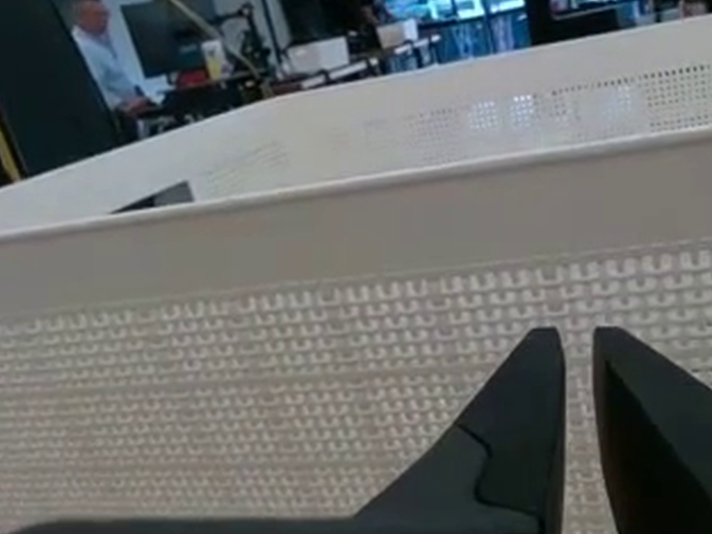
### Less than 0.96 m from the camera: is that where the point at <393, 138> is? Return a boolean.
true

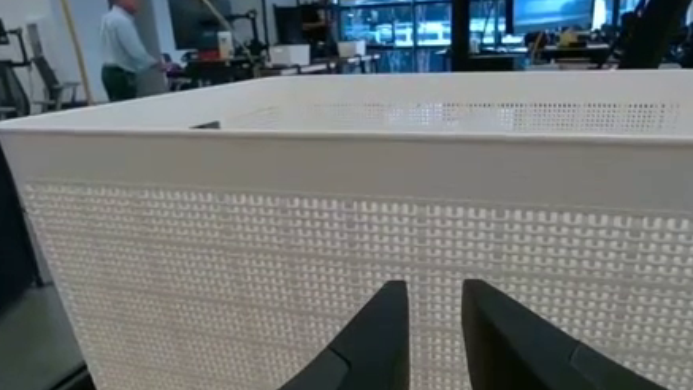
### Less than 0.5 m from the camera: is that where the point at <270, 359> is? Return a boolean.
true

